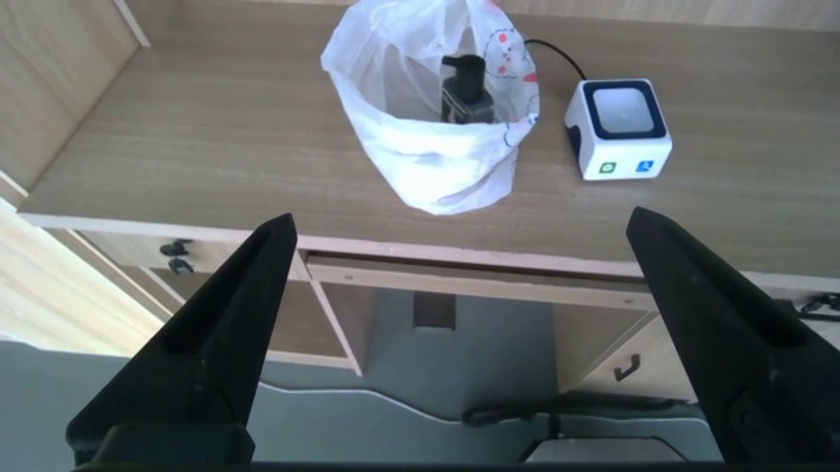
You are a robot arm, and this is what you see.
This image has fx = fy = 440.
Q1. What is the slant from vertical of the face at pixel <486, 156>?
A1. 2°

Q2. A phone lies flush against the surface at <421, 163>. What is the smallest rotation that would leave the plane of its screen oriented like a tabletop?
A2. 56°

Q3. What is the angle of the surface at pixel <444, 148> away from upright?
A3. 16°

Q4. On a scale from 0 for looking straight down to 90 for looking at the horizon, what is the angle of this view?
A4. 34°

